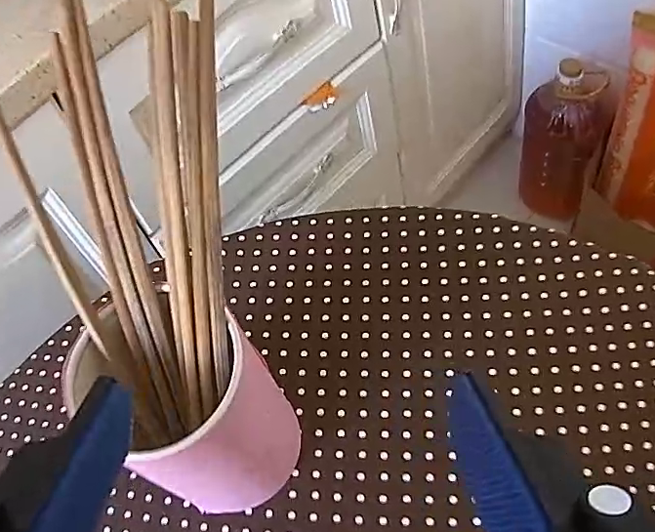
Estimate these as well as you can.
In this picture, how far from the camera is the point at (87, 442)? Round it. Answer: Approx. 0.09 m
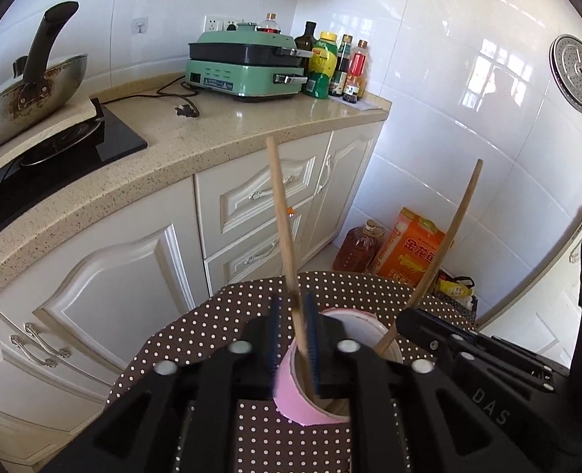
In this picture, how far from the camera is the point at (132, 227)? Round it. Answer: Approx. 0.32 m
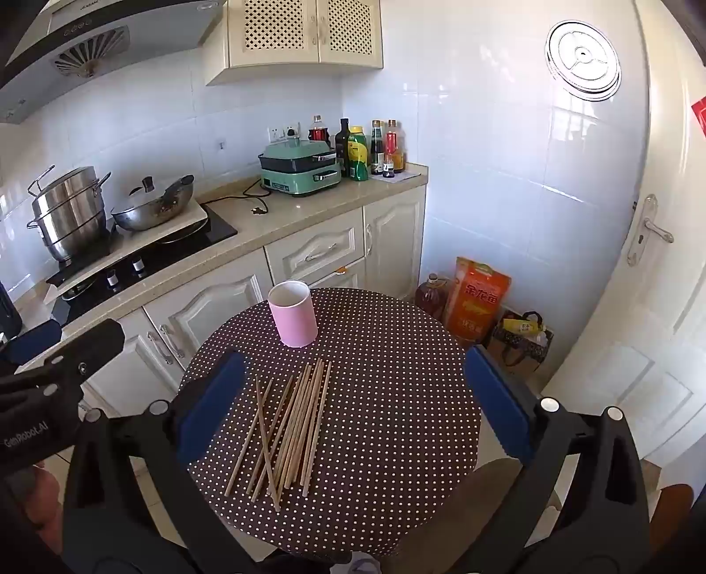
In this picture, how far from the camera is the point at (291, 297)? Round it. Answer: Approx. 0.53 m
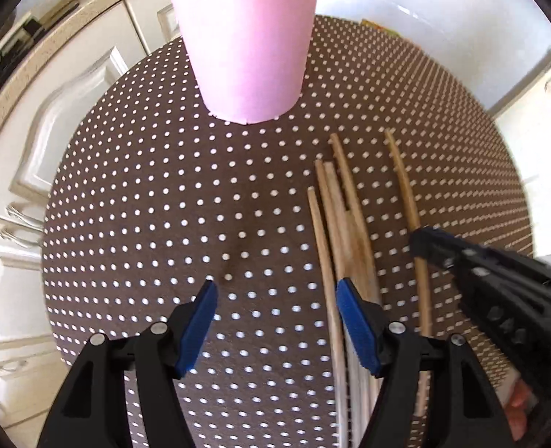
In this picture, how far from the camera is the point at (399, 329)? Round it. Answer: Approx. 0.07 m
